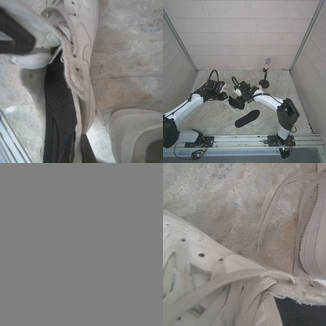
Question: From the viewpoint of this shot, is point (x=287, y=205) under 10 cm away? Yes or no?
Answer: no

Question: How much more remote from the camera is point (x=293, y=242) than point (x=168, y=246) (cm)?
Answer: How much farther point (x=293, y=242) is than point (x=168, y=246) from the camera: 9.2 cm.

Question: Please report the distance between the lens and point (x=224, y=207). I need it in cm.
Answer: In this image, the depth of point (x=224, y=207) is roughly 22.4 cm.

